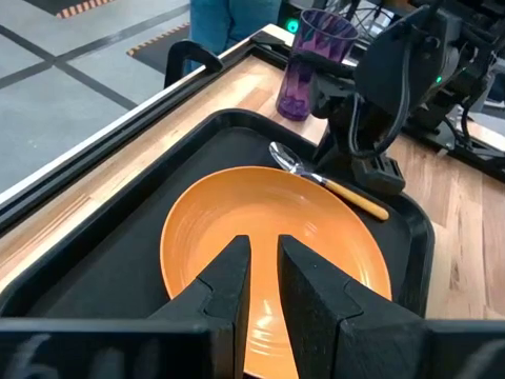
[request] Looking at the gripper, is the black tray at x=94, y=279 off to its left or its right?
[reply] Left.
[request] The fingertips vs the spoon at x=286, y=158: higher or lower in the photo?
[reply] Lower.
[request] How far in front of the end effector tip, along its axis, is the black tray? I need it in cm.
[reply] 18.2 cm.
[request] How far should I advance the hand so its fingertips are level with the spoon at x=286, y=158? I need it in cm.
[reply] 38.6 cm.
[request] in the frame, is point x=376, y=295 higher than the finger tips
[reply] No.
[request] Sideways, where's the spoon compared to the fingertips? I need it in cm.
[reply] 6.2 cm right.
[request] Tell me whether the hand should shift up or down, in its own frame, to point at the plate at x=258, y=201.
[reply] Down.
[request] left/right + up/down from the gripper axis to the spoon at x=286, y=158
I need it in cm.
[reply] 6.2 cm right / 6.7 cm down.
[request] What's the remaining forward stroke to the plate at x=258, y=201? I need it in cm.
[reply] 30.4 cm.
